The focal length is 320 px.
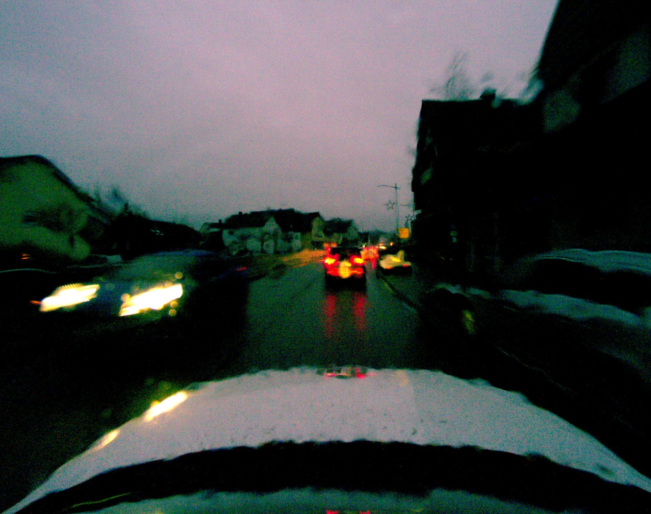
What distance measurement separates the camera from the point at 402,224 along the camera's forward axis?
48876 mm

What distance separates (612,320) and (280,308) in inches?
272

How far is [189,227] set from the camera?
31077mm

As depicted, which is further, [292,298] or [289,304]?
[292,298]

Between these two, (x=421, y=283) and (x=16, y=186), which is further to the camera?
(x=16, y=186)

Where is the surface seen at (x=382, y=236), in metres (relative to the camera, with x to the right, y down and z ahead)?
(8.96, -3.19, 49.47)

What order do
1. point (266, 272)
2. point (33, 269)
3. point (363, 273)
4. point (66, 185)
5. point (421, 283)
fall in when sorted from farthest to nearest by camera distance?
1. point (66, 185)
2. point (266, 272)
3. point (363, 273)
4. point (421, 283)
5. point (33, 269)

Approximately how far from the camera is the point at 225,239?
71567 millimetres

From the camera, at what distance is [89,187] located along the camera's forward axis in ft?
115

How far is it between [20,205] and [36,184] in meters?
2.12

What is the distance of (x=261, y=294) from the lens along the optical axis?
1045 cm

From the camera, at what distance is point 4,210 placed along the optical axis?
2317 cm

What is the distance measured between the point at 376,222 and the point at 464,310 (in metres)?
45.2

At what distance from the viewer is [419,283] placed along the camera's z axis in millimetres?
12461

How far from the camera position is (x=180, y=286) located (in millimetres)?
5377

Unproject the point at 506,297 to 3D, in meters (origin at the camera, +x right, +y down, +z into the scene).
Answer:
(2.30, 0.51, 3.98)

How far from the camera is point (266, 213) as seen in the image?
7342 centimetres

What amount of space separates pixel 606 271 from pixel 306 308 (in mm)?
6531

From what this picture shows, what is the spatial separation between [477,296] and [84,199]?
35.1m

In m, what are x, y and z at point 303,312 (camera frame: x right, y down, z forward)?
(-0.50, 1.30, 7.69)

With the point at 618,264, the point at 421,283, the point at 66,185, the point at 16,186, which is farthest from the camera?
the point at 66,185

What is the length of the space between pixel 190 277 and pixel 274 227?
70023 millimetres

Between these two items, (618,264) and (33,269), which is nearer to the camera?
(618,264)
